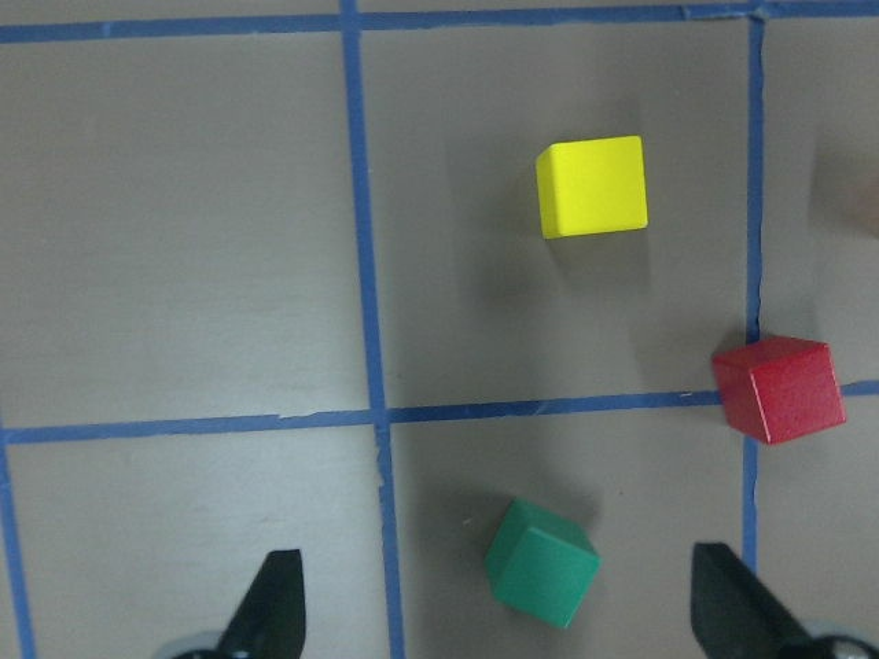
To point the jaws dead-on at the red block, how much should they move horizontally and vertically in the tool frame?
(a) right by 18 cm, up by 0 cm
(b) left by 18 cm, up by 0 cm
a
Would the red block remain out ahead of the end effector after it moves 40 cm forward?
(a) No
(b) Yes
a
